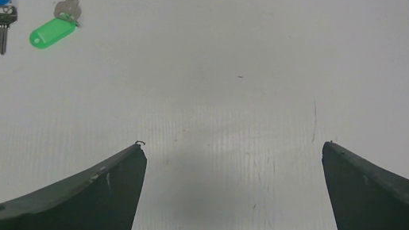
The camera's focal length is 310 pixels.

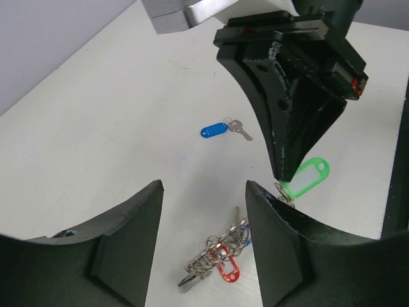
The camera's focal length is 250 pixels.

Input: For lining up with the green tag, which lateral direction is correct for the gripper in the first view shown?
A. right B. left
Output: B.
